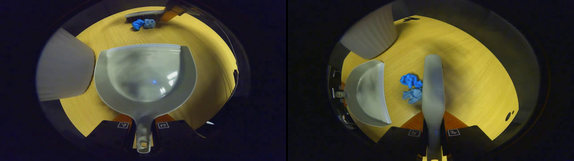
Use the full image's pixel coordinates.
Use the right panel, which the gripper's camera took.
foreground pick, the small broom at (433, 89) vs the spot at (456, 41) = The small broom at (433, 89)
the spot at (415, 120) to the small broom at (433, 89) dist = 6.6 cm
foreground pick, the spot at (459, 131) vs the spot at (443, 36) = The spot at (459, 131)
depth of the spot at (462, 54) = 17.8 cm
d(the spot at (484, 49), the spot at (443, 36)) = 16.7 cm
